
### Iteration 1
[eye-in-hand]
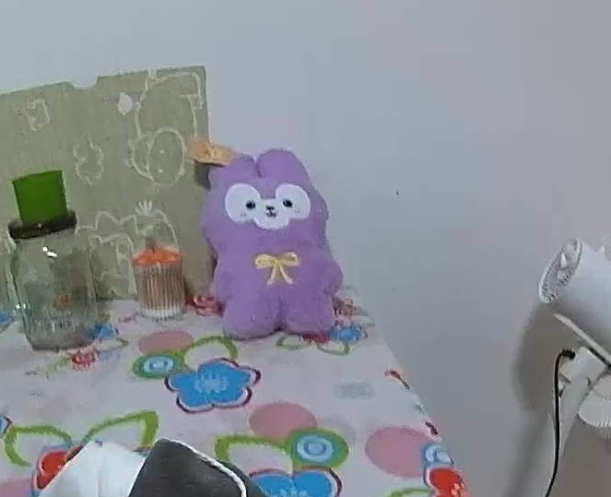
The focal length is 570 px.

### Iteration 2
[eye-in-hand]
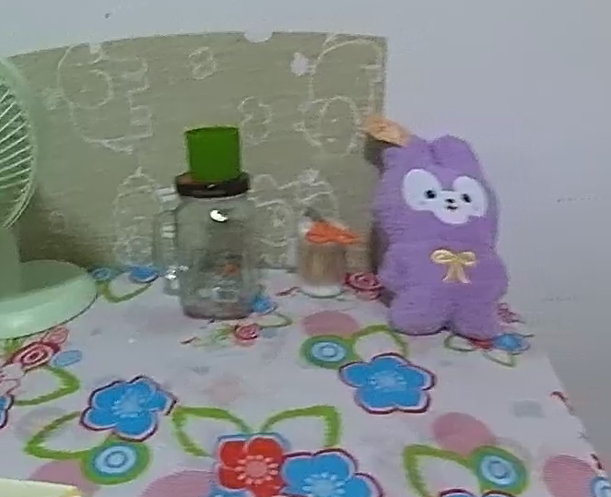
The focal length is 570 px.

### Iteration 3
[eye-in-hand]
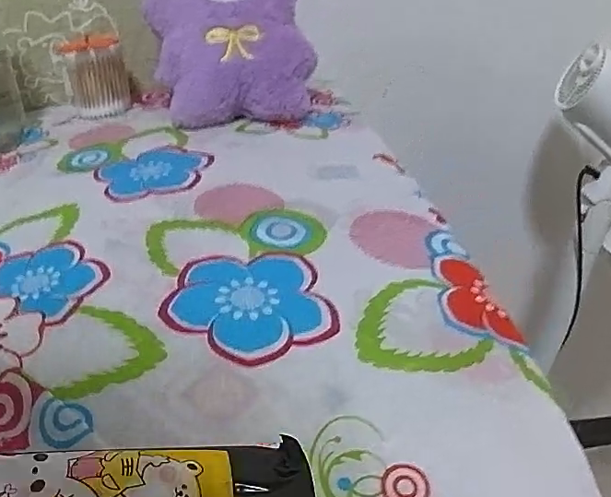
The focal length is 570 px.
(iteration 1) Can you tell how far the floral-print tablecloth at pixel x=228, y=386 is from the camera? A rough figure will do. around 492 mm
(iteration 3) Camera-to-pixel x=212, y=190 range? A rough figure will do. around 369 mm

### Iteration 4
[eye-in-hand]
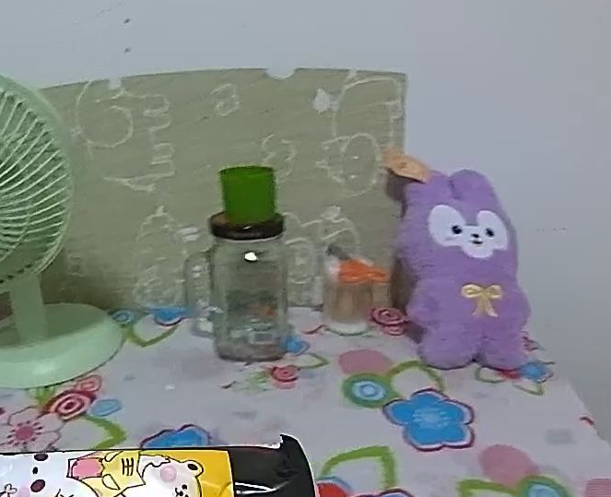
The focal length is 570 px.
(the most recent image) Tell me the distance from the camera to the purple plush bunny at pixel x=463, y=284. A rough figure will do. around 572 mm
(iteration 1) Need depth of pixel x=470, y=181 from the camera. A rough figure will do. around 750 mm
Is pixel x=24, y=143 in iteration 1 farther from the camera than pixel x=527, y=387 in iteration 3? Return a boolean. true
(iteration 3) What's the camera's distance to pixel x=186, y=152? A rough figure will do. around 428 mm
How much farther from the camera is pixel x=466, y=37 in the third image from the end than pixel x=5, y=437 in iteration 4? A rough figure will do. 191 mm
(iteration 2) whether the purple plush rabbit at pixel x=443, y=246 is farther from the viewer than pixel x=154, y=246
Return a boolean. false
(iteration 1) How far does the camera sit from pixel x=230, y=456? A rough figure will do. around 391 mm
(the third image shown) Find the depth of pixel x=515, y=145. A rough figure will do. around 715 mm
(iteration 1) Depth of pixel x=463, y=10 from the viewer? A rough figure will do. around 686 mm
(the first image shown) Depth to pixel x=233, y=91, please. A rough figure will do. around 668 mm
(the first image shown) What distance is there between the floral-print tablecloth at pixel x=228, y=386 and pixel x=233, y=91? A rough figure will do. around 360 mm
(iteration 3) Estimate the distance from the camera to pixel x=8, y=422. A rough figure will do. around 193 mm
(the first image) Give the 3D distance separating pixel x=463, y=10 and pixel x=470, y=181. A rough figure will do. around 229 mm
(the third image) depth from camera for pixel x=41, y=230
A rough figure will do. around 328 mm
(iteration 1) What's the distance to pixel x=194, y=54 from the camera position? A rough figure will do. around 648 mm
